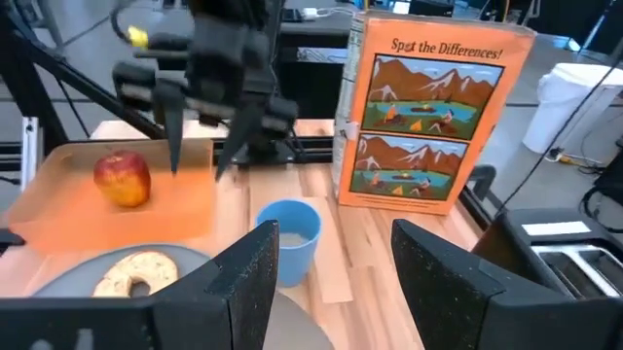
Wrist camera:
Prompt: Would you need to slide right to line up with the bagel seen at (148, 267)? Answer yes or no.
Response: no

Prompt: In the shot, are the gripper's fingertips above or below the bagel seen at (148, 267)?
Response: above

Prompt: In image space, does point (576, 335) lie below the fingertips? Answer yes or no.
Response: yes

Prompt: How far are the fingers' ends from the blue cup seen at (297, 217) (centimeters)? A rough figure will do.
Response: 31

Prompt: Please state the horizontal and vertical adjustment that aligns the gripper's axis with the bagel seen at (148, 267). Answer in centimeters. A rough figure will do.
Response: left by 21 and down by 19

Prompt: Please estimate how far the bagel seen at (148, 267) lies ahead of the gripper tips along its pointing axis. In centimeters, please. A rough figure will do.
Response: 23

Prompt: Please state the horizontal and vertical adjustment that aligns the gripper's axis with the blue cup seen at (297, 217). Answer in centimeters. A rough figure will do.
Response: left by 3 and down by 14

